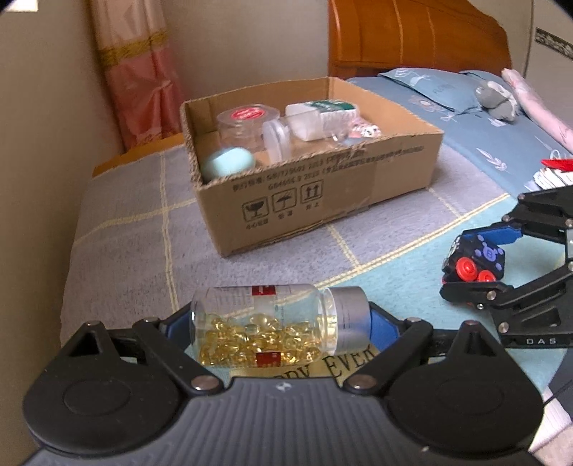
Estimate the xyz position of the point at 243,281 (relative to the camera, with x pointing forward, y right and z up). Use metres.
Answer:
(0.214, -0.033, -0.033)

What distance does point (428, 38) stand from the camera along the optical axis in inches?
36.88

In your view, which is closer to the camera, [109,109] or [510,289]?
[510,289]

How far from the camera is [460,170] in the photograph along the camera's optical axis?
1.038 feet

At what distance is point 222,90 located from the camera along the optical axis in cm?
102.4

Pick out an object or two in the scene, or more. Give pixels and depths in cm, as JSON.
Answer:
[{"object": "capsule bottle", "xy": [271, 324], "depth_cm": 11.9}]

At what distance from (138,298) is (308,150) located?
247 mm

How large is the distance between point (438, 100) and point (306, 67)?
63.3cm

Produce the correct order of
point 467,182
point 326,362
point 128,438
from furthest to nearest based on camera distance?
point 467,182
point 326,362
point 128,438

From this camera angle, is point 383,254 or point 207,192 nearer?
point 207,192

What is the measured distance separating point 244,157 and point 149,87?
660 mm

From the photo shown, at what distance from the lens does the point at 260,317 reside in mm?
120

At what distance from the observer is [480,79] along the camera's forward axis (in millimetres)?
962

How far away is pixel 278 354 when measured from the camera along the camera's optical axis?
11.8cm

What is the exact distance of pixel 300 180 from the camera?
0.200 m

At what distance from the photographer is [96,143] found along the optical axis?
521mm

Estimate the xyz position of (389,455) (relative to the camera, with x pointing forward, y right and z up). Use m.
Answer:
(0.035, 0.020, -0.040)

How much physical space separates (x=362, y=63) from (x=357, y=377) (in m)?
1.262
